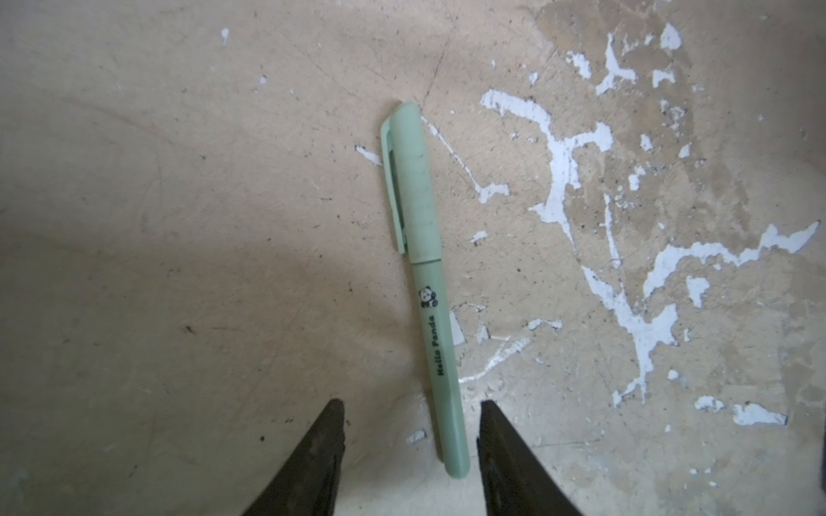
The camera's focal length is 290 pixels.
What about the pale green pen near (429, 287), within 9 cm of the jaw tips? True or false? true
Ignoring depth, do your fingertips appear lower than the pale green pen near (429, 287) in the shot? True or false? true
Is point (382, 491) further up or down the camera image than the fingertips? down
